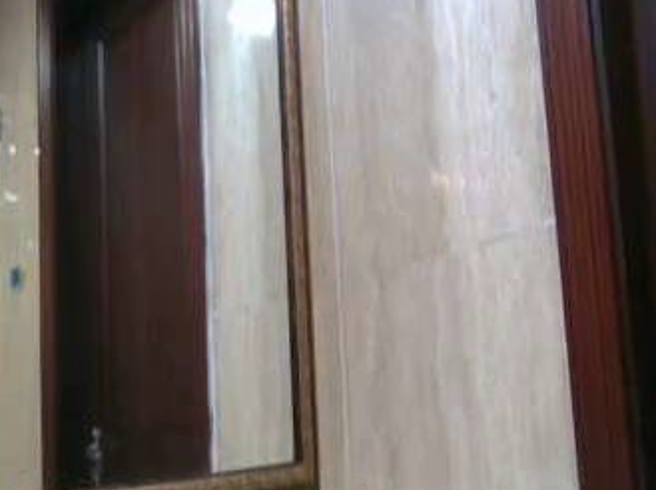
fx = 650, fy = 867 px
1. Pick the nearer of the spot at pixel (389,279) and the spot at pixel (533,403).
The nearer one is the spot at pixel (533,403).
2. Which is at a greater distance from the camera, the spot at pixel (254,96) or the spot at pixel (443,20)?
The spot at pixel (254,96), I'd say.
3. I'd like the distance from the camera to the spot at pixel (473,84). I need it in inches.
I'd estimate 38.7 in.
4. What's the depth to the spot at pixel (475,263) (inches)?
37.2 in from the camera.
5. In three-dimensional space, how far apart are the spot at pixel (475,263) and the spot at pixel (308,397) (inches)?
Somewhere around 11.0 in.
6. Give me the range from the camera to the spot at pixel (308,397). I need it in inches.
Estimated at 38.1 in.
